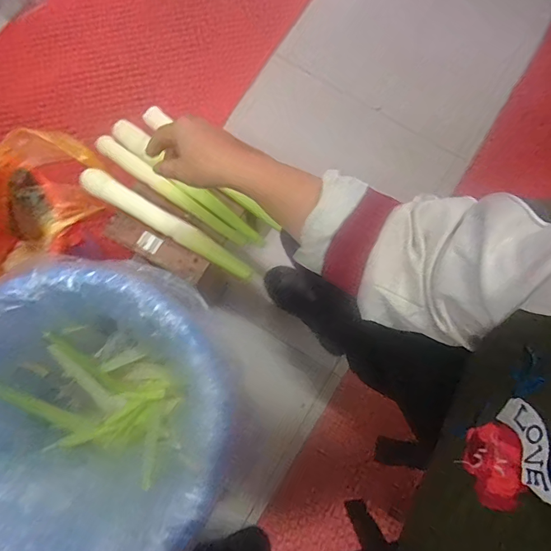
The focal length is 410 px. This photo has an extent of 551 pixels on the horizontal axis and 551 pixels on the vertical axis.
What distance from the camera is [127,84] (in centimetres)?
95.1

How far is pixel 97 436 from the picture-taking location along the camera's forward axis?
2.108 ft

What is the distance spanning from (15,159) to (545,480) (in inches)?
29.14

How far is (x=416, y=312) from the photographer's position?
0.345m

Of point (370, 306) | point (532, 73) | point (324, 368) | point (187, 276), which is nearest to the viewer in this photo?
point (370, 306)

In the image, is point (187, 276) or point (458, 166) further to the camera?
point (458, 166)

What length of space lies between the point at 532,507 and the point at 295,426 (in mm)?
637

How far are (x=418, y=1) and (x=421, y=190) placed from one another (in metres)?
0.512

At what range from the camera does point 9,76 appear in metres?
0.971

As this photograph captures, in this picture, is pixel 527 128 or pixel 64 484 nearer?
pixel 64 484

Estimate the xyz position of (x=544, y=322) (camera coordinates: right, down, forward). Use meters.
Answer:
(0.157, 0.027, 0.238)

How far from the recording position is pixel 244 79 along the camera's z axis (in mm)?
972

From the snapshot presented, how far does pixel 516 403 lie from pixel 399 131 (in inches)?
33.20

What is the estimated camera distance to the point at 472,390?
12.34 inches

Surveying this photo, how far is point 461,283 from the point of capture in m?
0.291

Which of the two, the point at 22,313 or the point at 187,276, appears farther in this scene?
the point at 187,276

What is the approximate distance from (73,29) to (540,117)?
116.2 cm

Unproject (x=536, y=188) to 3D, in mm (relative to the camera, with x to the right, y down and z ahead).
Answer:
(719, -238, 1116)

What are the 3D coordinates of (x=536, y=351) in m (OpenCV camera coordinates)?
(0.155, 0.045, 0.241)

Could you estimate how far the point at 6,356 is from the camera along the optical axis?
54.6 cm

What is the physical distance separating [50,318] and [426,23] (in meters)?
1.208

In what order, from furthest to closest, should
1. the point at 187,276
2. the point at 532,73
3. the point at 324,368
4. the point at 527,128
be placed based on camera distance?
the point at 527,128
the point at 532,73
the point at 324,368
the point at 187,276

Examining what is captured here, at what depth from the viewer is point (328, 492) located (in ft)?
2.636
